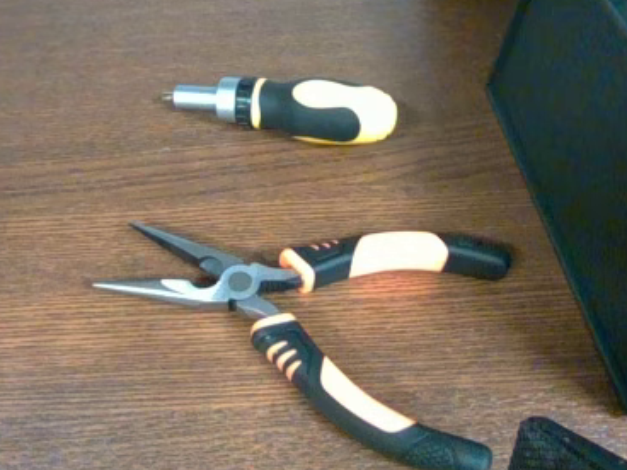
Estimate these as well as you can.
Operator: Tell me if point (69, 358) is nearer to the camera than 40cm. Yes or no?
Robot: Yes
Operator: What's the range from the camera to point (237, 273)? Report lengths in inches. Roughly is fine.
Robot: Somewhere near 9in.
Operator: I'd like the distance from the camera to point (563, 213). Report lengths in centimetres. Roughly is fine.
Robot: 25cm or so.
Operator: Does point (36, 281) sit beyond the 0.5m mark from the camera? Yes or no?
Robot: No
